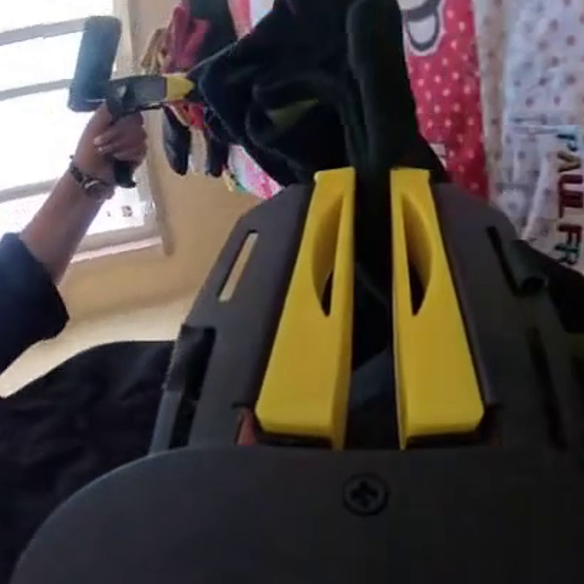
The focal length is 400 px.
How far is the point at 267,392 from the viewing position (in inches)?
2.83

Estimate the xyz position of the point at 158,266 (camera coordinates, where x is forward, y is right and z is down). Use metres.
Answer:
(1.916, -0.643, -0.103)

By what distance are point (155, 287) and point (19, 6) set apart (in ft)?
4.951

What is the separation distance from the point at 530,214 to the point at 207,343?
28.3 cm

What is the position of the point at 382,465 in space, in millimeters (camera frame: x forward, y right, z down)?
(55, 12, 25)

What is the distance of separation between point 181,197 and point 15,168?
842 mm

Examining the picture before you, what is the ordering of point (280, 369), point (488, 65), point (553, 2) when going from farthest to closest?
1. point (488, 65)
2. point (553, 2)
3. point (280, 369)

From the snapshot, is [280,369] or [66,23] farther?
[66,23]

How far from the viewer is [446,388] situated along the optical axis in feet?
0.219

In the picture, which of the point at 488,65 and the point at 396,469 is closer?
the point at 396,469

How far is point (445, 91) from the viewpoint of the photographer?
0.994 feet

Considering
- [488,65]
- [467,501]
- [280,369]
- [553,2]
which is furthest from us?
[488,65]

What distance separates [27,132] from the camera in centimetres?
159.6

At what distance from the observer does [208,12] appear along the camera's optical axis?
0.846 meters

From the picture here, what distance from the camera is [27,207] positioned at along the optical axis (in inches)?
67.67

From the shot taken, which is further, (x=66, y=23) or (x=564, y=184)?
(x=66, y=23)

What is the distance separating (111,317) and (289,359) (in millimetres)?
2022

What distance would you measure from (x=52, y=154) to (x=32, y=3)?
73.1cm

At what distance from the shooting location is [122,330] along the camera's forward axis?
1801 mm

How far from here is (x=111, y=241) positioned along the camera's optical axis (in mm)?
1870

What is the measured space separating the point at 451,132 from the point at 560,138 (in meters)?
0.108

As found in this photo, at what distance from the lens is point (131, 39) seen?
1.451 metres

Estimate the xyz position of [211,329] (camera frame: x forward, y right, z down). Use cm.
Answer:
(8.3, -1.6, 0.8)
